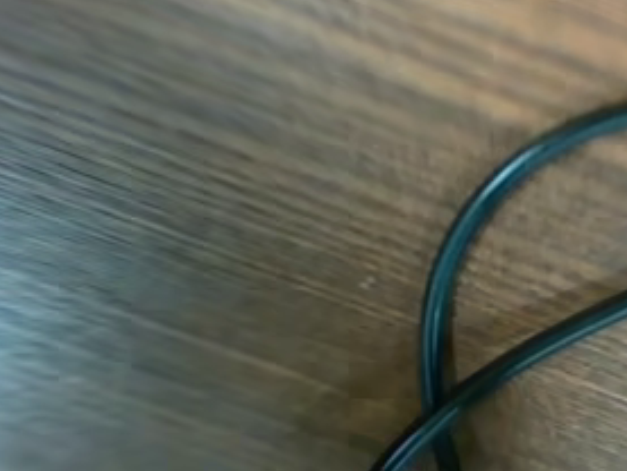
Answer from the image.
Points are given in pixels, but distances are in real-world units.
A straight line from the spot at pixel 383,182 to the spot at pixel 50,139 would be 4.9 cm long.
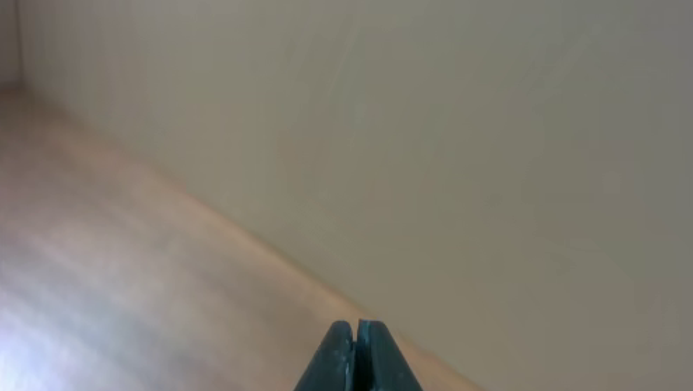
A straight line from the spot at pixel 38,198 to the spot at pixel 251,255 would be 28.2 cm long.
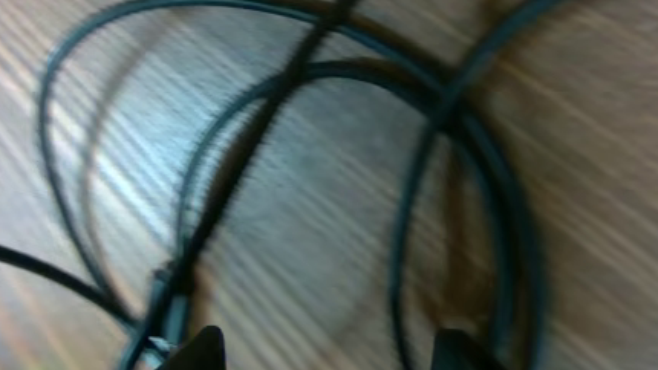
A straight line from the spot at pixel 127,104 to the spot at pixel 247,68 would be 4.5 cm long.
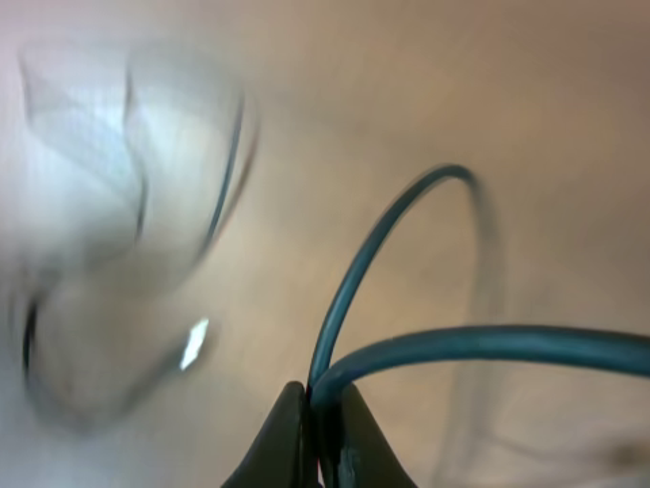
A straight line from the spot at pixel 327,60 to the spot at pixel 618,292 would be 23.6 cm long.
